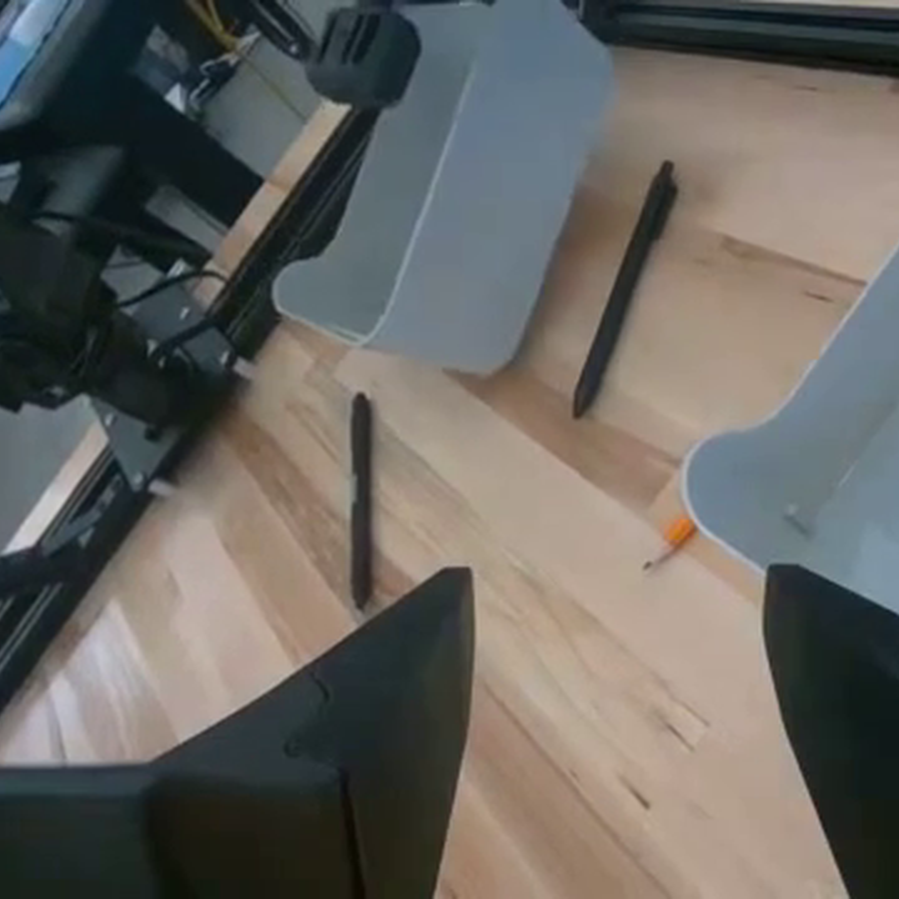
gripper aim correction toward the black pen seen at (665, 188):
right: 51mm, up: 38mm
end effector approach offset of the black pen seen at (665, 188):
336mm
